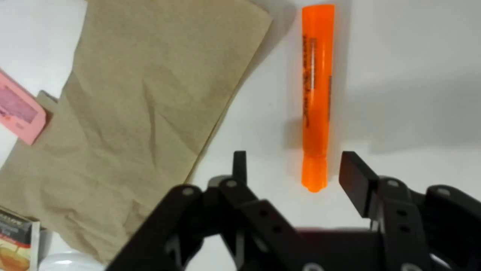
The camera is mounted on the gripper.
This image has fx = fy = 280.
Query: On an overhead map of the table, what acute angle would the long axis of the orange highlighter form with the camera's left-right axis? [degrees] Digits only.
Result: 86
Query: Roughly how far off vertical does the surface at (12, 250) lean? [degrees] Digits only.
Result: 83
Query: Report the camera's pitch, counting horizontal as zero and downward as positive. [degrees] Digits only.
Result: 70
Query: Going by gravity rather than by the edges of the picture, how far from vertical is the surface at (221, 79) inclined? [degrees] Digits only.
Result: 83
